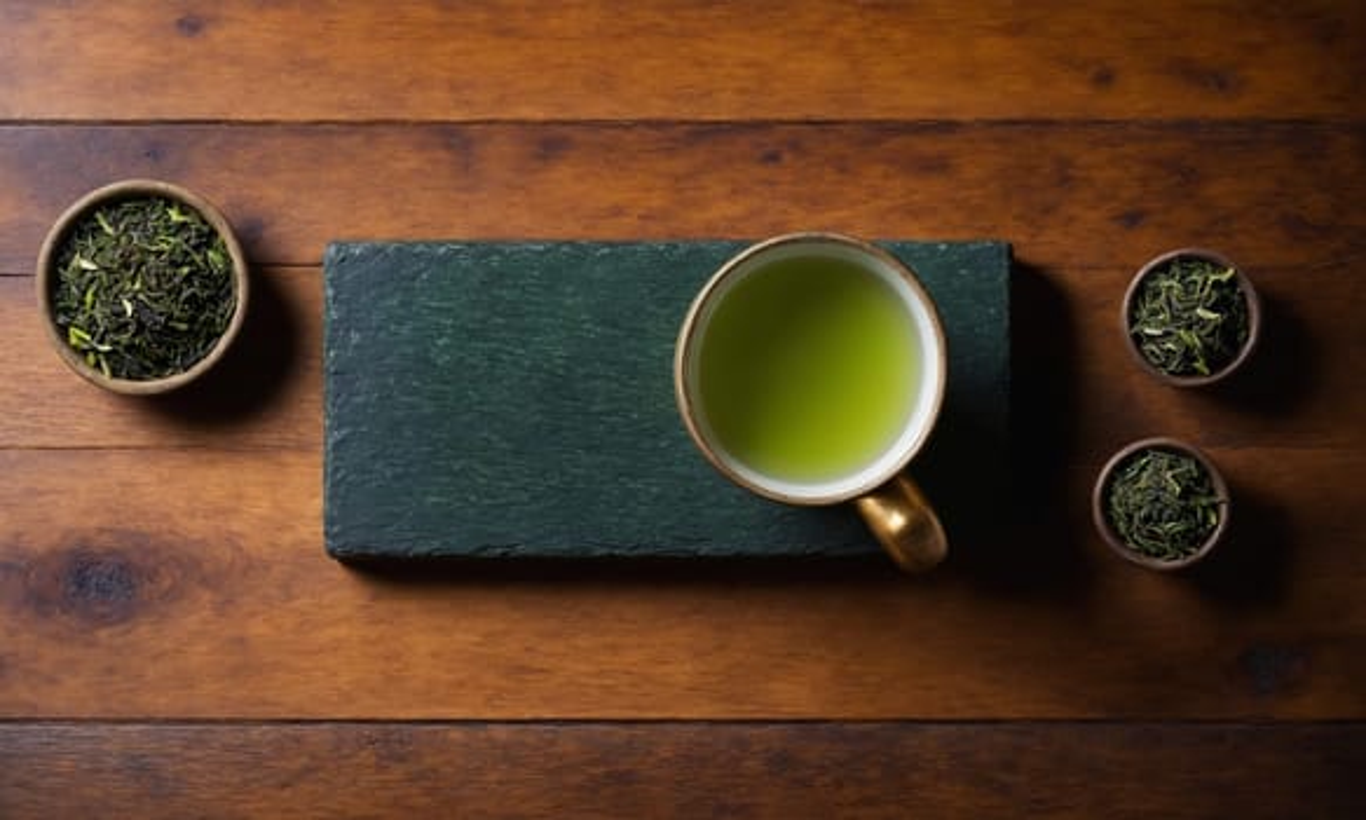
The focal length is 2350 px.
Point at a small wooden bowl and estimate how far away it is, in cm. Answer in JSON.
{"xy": [92, 207], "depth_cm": 78.3}
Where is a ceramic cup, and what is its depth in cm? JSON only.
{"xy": [818, 380], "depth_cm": 76.1}
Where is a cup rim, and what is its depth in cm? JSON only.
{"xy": [690, 345], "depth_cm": 74.0}
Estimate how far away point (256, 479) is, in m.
0.803
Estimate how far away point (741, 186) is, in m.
0.806
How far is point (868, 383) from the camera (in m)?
0.760
